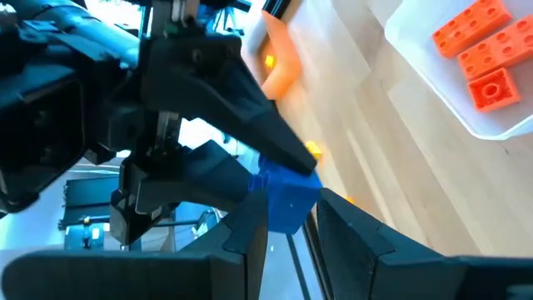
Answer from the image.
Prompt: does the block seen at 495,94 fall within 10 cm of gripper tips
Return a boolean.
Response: False

